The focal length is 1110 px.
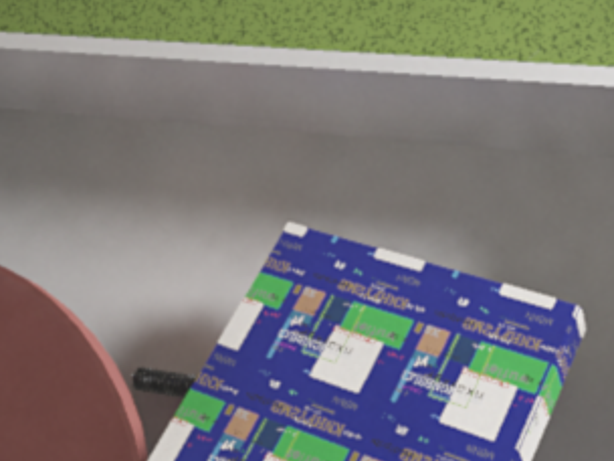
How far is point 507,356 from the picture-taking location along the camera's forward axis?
0.362 m

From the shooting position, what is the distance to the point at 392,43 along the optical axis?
1.585 feet

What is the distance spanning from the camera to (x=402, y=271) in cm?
39.4

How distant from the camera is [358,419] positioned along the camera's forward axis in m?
0.367

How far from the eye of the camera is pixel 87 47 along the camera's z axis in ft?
1.453

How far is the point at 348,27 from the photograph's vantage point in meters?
0.493

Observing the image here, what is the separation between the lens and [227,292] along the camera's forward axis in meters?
0.473

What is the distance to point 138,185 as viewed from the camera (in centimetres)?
50.3

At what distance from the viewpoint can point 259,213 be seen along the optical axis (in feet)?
1.569
